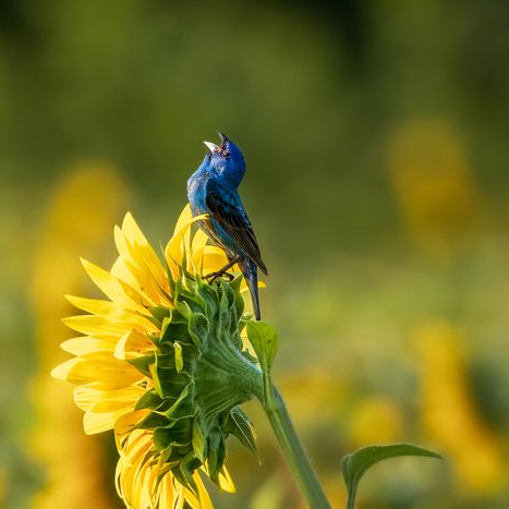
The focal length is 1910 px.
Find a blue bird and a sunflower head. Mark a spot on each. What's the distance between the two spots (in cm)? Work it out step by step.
Blue bird: pixel (226, 211), depth ≈ 137.3 cm
Sunflower head: pixel (165, 373), depth ≈ 130.3 cm
Difference in the image plane ≈ 12.2 cm
Depth difference = 137.3 - 130.3 = 7.0 cm
Total distance = sqrt(difference in the image plane^2 + depth difference^2) = sqrt(12.2^2 + 7.0^2) = 14.1 cm
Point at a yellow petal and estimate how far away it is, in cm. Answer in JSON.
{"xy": [104, 371], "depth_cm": 132.9}
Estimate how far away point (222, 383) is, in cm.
129.5
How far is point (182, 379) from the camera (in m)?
1.297
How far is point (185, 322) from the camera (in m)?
1.312
